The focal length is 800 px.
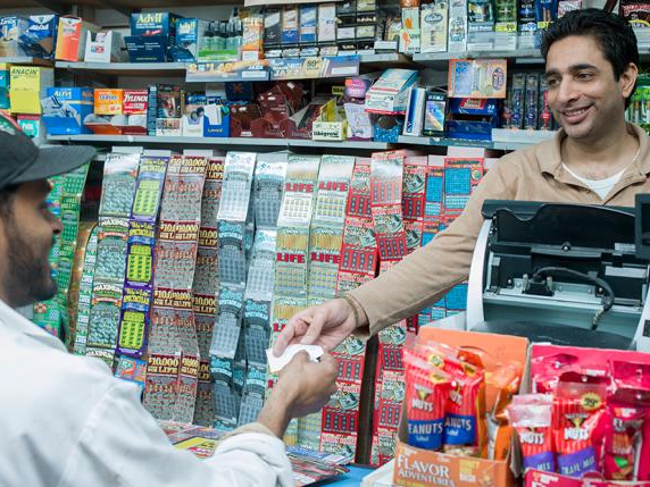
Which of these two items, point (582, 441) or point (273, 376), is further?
point (273, 376)

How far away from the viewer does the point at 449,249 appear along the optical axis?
2.53 meters

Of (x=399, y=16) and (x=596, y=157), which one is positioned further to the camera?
(x=399, y=16)

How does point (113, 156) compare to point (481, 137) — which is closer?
point (481, 137)

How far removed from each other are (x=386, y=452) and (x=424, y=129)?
1.63m

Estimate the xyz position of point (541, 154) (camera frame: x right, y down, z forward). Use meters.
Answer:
(0.70, -0.29, 2.60)

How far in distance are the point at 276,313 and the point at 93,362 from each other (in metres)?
3.04

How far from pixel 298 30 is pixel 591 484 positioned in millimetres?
3611

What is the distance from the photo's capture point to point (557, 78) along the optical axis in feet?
8.36

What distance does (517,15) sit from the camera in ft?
12.6

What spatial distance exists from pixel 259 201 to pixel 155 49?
1182mm

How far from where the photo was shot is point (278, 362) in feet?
6.24

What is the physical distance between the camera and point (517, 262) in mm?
2023

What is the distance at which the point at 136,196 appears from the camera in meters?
4.74

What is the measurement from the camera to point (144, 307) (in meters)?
4.66

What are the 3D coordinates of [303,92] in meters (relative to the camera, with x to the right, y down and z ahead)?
(-0.12, -0.86, 4.58)

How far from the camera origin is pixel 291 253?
14.0 ft

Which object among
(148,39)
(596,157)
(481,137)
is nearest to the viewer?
(596,157)

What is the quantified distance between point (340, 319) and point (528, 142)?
75.6 inches

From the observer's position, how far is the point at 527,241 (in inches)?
80.3

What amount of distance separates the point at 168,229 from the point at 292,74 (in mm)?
1146

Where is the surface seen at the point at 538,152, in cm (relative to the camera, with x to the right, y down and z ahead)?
(70, -30, 262)

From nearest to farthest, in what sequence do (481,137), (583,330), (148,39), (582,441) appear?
1. (582,441)
2. (583,330)
3. (481,137)
4. (148,39)
